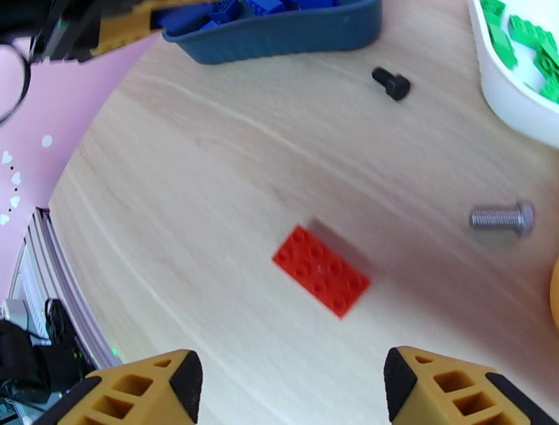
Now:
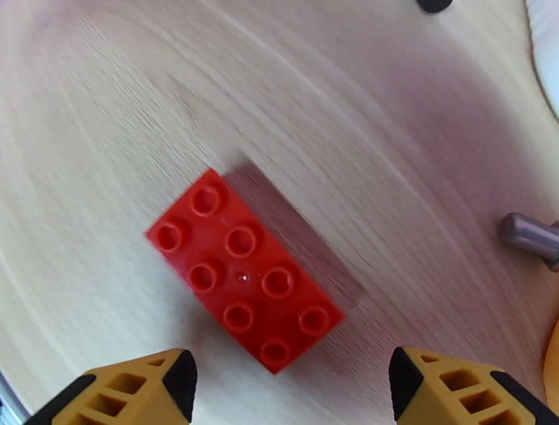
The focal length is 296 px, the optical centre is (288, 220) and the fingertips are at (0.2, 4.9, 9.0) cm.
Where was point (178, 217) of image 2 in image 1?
[285, 247]
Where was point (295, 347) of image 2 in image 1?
[347, 299]
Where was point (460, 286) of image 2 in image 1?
[449, 262]
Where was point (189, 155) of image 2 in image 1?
[285, 221]
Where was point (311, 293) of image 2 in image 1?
[351, 270]
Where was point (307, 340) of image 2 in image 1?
[353, 295]
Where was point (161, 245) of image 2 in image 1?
[279, 261]
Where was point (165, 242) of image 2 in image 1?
[281, 259]
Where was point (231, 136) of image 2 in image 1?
[305, 208]
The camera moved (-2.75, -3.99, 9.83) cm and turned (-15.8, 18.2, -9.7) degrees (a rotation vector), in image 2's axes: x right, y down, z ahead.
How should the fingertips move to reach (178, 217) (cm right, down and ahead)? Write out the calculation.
In image 1: (285, 247)
Lens distortion: small
Corrected for the turn = (285, 247) rotated by (15.8, -18.2, 9.7) degrees = (189, 154)
Disparity in y = 154 - 217 = -63 px
Pixels from centre = 154 - 220 = -66 px
Depth = (focal length × move down - pixels from centre × move ahead) / disparity = (296 × (-3.99) - (-66) × 9.83) / (-63) = (-1181.04 - (-648.78)) / (-63) = -532.26 / (-63) = 8.4 cm
Right of the camera ≈ -3.3 cm
Down from the camera ≈ -0.1 cm
Offset = (right, down, depth) - fingertips = (-3.3, -0.1, 8.4) - (0.2, 4.9, 9.0) = (-3.5, -5.0, -0.6) cm
Between the fingers? no
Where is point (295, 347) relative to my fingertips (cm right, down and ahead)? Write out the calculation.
In image 1: (347, 299)
Lens distortion: small
Corrected for the turn = (347, 299) rotated by (15.8, -18.2, 9.7) degrees = (245, 216)
Disparity in y = 216 - 347 = -131 px
Pixels from centre = 216 - 220 = -4 px
Depth = (focal length × move down - pixels from centre × move ahead) / disparity = (296 × (-3.99) - (-4) × 9.83) / (-131) = (-1181.04 - (-39.32)) / (-131) = -1141.72 / (-131) = 8.7 cm
Right of the camera ≈ 0.2 cm
Down from the camera ≈ 4.0 cm
Offset = (right, down, depth) - fingertips = (0.2, 4.0, 8.7) - (0.2, 4.9, 9.0) = (0.0, -0.9, -0.3) cm
Between the fingers? yes
